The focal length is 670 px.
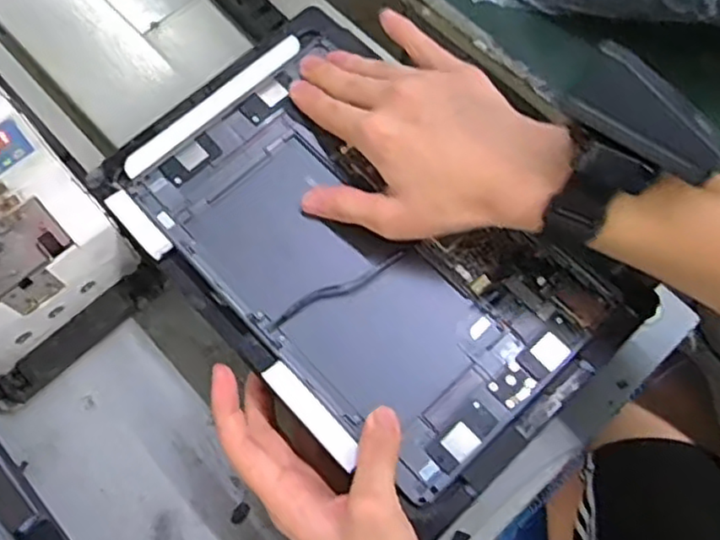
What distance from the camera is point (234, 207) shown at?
40.8 centimetres

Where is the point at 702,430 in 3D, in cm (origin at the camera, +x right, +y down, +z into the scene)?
(30.3, 14.3, 60.6)

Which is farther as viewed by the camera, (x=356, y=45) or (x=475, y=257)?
(x=356, y=45)

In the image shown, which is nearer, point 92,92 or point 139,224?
point 139,224

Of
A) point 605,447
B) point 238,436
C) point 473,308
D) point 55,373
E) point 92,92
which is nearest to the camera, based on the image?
point 238,436

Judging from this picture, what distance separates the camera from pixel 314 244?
0.40 meters

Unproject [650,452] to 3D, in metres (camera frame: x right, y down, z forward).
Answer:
(0.261, 0.164, 0.613)

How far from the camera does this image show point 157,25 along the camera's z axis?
0.56 m

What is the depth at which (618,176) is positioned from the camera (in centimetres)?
30.1

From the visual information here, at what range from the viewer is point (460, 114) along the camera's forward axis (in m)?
0.35

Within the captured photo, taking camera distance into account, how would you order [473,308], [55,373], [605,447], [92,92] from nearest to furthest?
[473,308] < [55,373] < [92,92] < [605,447]

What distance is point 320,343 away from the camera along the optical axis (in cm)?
37.9

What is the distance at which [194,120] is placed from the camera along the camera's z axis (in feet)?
1.39

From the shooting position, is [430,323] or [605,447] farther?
[605,447]

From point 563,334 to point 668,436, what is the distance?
0.978 feet

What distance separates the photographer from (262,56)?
44.1cm

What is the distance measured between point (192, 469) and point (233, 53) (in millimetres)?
331

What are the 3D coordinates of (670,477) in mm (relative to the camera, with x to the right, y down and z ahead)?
(275, 184, 606)

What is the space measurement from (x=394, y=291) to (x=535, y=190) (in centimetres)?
10.4

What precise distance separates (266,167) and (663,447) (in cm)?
44.3

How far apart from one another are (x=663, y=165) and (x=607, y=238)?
0.05 meters

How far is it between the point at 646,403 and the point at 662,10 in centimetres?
33.9

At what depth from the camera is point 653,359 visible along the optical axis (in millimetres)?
464
